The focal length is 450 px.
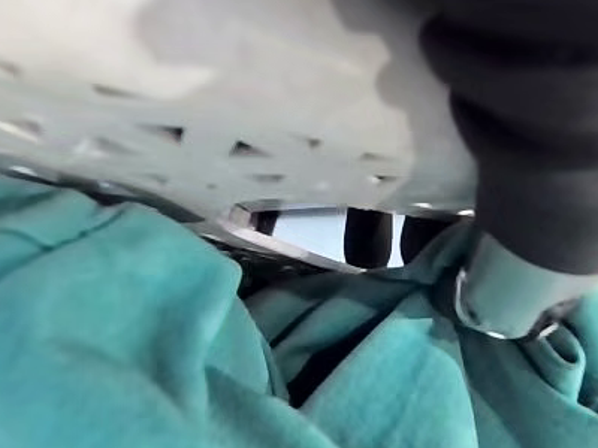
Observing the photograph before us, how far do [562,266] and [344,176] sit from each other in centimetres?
4.5

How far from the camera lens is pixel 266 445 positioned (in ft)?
0.295

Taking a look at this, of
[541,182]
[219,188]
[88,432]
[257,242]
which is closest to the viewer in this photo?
[541,182]

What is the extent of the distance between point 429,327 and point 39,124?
8.9cm

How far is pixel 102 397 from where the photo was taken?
3.21 inches

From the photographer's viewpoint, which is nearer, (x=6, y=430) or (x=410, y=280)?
(x=6, y=430)

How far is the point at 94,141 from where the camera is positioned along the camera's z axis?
88 millimetres

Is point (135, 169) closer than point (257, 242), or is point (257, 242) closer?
point (135, 169)

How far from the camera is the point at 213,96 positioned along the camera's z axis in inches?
2.84

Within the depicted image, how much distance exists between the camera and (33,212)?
96 millimetres

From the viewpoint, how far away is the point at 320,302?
12.5cm

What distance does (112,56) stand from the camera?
0.065 metres

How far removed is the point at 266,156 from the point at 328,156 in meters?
0.012

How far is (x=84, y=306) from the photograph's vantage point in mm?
80

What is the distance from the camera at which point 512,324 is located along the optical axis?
0.312ft

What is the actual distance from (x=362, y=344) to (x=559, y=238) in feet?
0.173

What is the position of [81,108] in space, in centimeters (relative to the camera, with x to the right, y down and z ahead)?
(-3.4, -1.8, 7.7)

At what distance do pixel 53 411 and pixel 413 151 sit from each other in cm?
7.7

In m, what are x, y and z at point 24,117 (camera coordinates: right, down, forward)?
(-0.047, -0.019, 0.085)

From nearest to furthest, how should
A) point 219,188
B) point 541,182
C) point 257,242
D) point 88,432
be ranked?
point 541,182 < point 88,432 < point 219,188 < point 257,242

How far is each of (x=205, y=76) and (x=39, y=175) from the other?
0.053 m

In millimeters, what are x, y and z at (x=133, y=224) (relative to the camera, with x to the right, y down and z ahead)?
(-31, 0, 91)

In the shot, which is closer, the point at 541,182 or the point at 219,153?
the point at 541,182
